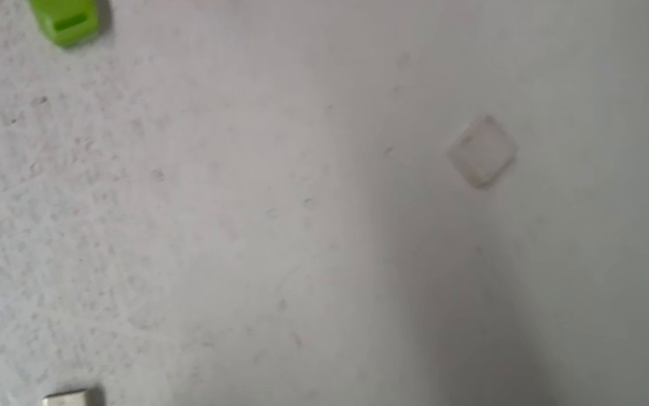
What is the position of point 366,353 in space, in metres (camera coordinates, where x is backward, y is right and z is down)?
(-0.140, 0.013, 0.046)

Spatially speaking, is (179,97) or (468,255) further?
(468,255)

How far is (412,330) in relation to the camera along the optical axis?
147mm

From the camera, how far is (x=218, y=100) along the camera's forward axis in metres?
0.14

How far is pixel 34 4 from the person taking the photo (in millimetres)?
114

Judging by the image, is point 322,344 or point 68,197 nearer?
point 68,197

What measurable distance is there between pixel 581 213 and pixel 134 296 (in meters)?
0.16

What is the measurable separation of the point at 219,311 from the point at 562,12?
0.566 feet

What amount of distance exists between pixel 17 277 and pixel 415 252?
128 mm

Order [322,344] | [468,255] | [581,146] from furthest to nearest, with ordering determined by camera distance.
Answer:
[581,146]
[468,255]
[322,344]

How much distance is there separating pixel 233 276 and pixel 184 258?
16 mm

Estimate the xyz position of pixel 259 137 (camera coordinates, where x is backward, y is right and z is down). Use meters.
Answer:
(-0.141, -0.022, -0.020)

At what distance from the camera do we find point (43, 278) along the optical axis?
0.11 m

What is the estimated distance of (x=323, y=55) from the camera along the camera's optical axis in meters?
0.16

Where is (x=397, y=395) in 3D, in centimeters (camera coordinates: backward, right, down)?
(-14.1, 2.3, 5.9)

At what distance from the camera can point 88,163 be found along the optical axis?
0.12 metres

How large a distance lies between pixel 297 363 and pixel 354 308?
1.00 inches

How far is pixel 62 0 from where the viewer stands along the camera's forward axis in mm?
118

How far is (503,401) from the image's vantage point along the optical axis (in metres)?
0.15

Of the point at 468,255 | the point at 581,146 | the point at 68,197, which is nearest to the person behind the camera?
the point at 68,197

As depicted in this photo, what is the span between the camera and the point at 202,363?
12.0 cm

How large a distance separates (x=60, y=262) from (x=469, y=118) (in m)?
0.15
